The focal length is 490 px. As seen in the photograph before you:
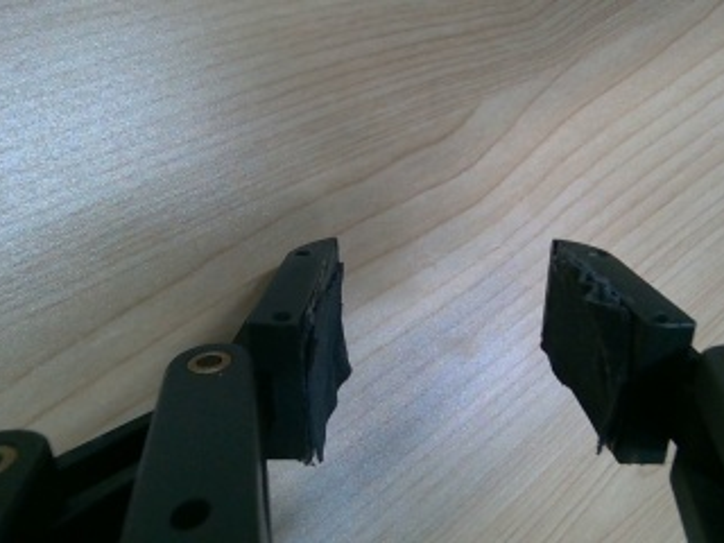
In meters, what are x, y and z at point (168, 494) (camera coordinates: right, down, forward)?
(-0.019, 0.022, 0.050)

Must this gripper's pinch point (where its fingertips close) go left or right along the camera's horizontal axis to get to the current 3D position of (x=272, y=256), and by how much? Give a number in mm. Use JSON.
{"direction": "left", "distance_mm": 37}

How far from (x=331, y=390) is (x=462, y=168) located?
0.068 m

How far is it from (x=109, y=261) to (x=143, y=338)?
1.6 cm

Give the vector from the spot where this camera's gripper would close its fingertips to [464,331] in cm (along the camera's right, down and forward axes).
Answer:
(0.9, 1.4, 1.6)

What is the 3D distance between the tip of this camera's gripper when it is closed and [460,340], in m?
0.024

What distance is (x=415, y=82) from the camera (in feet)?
0.390

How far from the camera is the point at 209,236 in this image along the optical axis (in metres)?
0.103

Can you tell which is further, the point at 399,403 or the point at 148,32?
the point at 399,403

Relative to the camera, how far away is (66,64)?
0.302 feet

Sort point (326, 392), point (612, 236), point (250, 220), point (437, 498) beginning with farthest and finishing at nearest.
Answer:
point (612, 236)
point (437, 498)
point (250, 220)
point (326, 392)

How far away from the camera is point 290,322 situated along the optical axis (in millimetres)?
70

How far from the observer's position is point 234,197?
104 millimetres

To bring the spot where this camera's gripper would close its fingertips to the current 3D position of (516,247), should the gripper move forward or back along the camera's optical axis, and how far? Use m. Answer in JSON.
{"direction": "forward", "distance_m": 0.022}

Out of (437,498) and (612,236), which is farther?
(612,236)

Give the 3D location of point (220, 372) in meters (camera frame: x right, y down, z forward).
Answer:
(-0.019, 0.014, 0.068)

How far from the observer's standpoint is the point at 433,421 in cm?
12.5

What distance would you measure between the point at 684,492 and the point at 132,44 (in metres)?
0.121

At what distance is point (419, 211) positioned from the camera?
0.396 ft

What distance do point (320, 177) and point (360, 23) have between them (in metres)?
0.037

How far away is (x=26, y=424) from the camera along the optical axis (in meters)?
0.092

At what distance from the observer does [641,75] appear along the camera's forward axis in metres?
0.149

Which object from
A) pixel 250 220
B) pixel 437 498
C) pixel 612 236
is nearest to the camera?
pixel 250 220

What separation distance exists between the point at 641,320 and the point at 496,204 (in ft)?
0.212

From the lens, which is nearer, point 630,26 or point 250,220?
point 250,220

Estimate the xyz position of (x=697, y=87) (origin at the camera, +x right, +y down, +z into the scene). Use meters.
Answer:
(0.115, -0.063, 0.159)

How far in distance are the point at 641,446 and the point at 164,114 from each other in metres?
0.104
